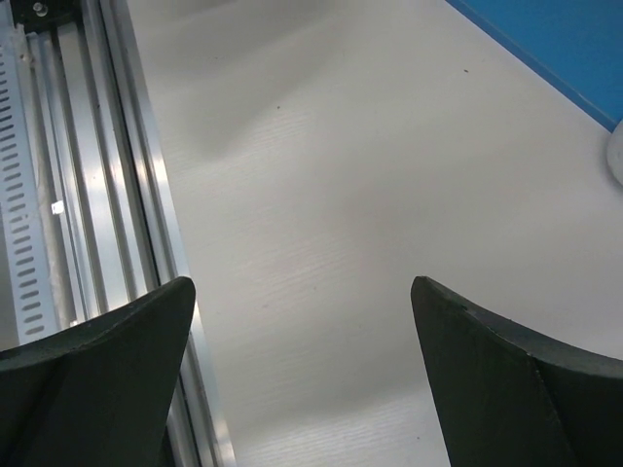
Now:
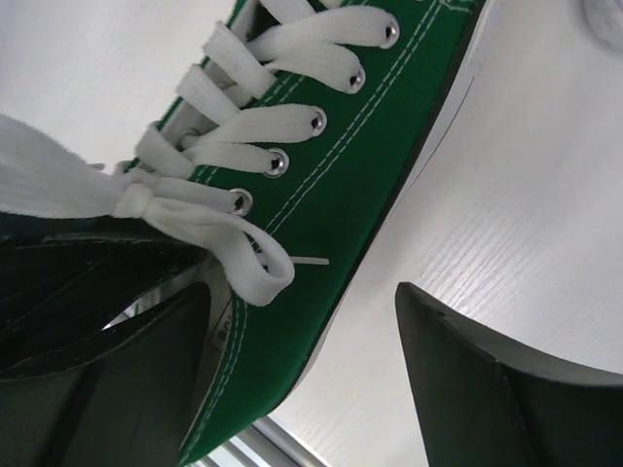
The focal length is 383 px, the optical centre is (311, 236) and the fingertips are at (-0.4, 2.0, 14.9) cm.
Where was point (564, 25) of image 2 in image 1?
[583, 166]
